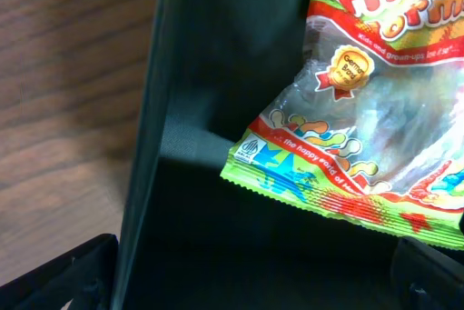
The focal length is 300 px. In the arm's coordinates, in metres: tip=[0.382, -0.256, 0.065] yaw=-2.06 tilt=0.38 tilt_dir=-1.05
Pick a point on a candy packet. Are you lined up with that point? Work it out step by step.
Candy packet: pixel (352, 149)
Where the gripper would land: (225, 188)
Error right in the picture: about 0.061 m
Error up in the picture: about 0.026 m
Picture right, in the arm's axes = (cos(yaw), sin(yaw)) = (cos(-2.06), sin(-2.06)) = (-0.470, -0.883)
Picture up, in the arm's axes = (-sin(yaw), cos(yaw)) = (0.883, -0.470)
Move = error right * picture right + error up * picture up = 0.061 * (-0.470, -0.883) + 0.026 * (0.883, -0.470) = (-0.006, -0.066) m
Target = tip + move = (0.382, -0.256) + (-0.006, -0.066) = (0.376, -0.322) m
Length of the move = sqrt((-0.006)^2 + (-0.066)^2) = 0.066 m
Lined up (within 0.02 m)? 0.066 >= 0.02, so no
